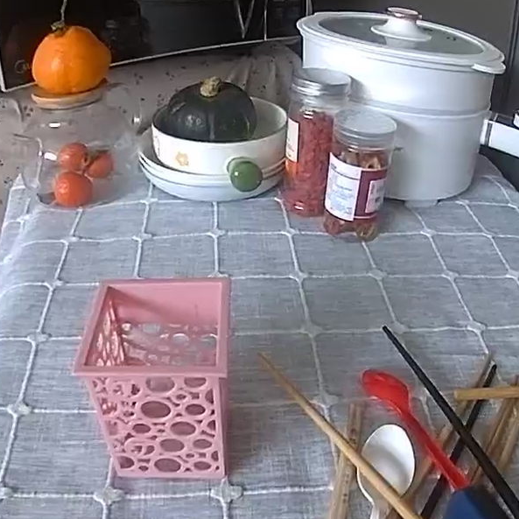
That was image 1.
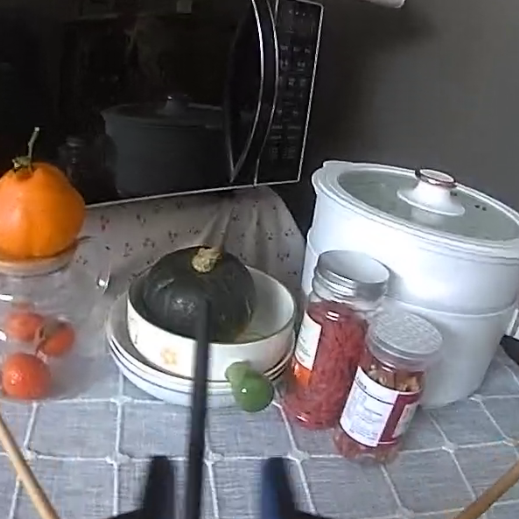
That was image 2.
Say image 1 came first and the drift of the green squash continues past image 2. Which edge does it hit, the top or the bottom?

the bottom

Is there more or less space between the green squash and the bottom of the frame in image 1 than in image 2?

more

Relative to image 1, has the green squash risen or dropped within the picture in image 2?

dropped

